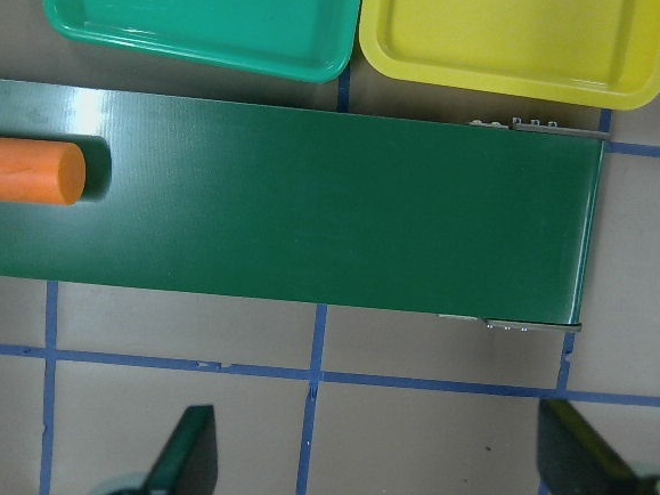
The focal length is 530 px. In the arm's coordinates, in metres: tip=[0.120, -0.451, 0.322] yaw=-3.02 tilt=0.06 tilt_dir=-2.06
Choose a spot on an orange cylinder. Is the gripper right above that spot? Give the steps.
Orange cylinder: pixel (8, 170)
Going straight down, the gripper lands at: (340, 274)
Offset right in the picture ≈ -0.233 m
Offset up in the picture ≈ 0.085 m
Picture right, in the arm's axes = (cos(yaw), sin(yaw)) = (cos(-3.02), sin(-3.02)) = (-0.993, -0.121)
Picture up, in the arm's axes = (-sin(yaw), cos(yaw)) = (0.121, -0.993)
Move = offset right × picture right + offset up × picture up = -0.233 × (-0.993, -0.121) + 0.085 × (0.121, -0.993) = (0.242, -0.056) m
Goal = tip + move = (0.120, -0.451) + (0.242, -0.056) = (0.362, -0.507) m
Distance to move = √(0.242² + (-0.056)²) = 0.248 m
Lined up (within 0.02 m)? 0.248 ≥ 0.02, so no
